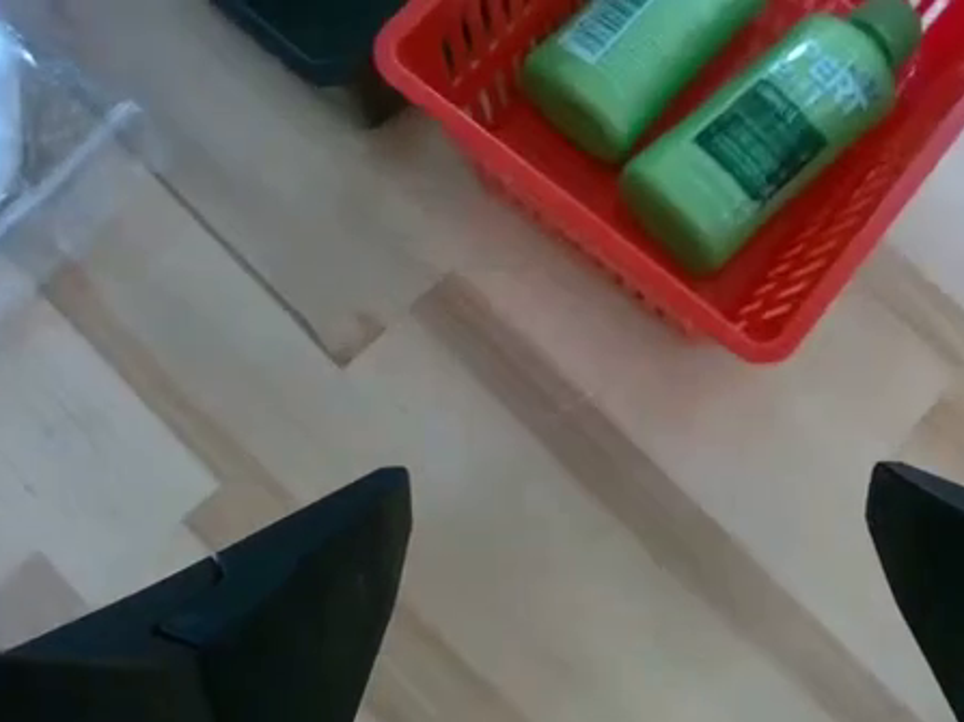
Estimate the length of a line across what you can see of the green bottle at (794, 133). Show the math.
Real span ≈ 3.3 cm
Edge pixels: (741, 76), (824, 166)
Span in the image = sqrt((824 - 741)^2 + (166 - 76)^2) = 122 px
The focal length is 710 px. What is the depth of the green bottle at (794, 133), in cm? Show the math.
Distance = focal length * real span / span in the image = 710 * 3.3 / 122 = 19.2 cm
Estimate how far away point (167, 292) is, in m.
0.20
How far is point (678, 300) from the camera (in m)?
0.15
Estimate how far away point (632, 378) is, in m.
0.20
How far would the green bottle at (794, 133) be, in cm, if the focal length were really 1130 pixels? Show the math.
Distance = focal length * real span / span in the image = 1130 * 3.3 / 122 = 30.6 cm
